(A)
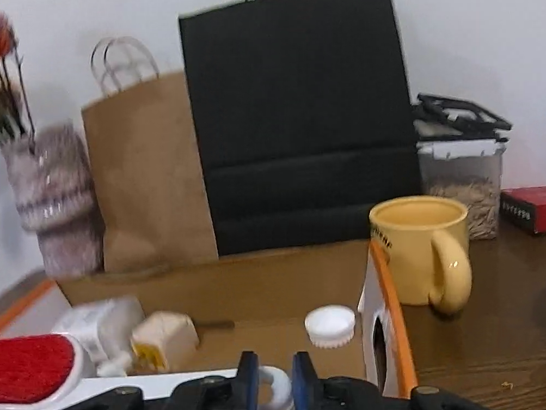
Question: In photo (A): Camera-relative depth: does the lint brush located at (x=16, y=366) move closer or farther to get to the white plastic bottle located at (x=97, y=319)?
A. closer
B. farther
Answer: B

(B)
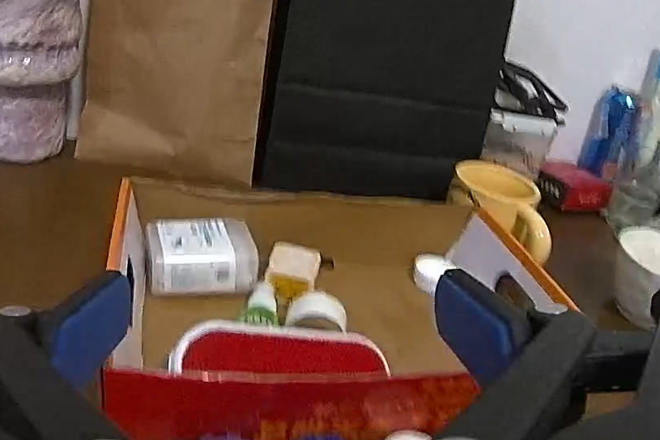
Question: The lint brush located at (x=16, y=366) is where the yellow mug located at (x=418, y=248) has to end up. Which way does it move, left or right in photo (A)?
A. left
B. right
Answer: A

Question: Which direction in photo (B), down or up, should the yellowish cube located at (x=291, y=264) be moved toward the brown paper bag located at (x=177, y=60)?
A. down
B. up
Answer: B

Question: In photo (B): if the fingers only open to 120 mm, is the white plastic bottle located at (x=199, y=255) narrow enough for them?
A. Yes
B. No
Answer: A

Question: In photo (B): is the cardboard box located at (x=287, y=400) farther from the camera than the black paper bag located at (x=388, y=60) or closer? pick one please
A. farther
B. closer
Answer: B

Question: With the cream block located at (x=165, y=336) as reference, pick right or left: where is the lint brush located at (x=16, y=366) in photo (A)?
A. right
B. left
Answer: B

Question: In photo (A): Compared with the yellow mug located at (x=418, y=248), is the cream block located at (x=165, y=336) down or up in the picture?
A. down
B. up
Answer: A

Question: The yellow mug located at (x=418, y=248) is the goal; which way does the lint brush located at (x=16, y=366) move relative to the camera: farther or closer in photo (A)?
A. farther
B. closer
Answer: A

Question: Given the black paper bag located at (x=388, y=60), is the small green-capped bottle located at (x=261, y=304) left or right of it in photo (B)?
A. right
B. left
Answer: B

